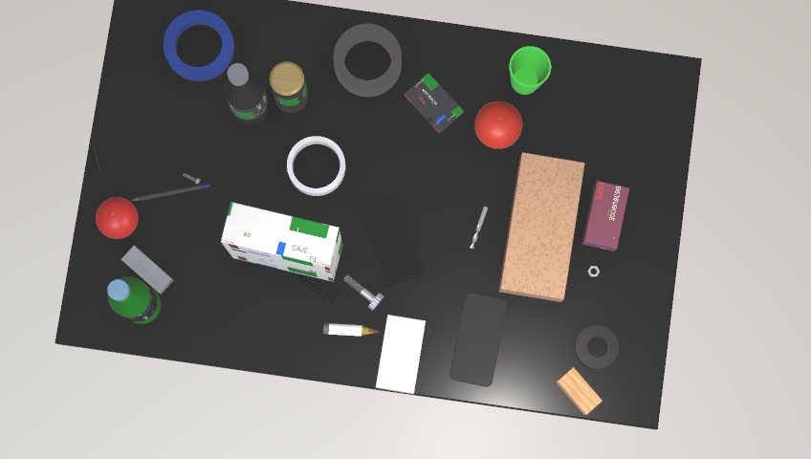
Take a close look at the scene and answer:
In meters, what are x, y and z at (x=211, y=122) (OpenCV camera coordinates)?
(-0.310, -0.171, 2.592)

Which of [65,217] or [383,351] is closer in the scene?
[383,351]

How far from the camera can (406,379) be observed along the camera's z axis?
2.508 m

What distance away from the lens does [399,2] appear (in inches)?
129.71

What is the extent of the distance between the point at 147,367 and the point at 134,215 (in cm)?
72.7

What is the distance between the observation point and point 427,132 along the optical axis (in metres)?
2.594

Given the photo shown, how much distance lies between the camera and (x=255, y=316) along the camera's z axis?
2.550 m

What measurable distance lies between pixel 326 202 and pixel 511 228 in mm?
298

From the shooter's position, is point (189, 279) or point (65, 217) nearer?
point (189, 279)

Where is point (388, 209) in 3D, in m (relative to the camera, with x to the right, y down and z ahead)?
(-0.027, -0.031, 2.568)

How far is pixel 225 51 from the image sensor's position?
8.480ft

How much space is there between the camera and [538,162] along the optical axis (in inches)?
100.05

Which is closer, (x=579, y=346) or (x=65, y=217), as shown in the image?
(x=579, y=346)

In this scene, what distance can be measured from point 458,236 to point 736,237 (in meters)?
0.880

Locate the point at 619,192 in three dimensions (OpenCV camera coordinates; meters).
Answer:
(0.336, -0.058, 2.548)

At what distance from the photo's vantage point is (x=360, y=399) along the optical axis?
125.24 inches

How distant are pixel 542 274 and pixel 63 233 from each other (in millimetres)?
1139

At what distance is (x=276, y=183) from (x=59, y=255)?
2.644ft

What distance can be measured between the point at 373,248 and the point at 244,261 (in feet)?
0.674

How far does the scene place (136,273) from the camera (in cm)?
253.6

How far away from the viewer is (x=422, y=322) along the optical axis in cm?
252.0
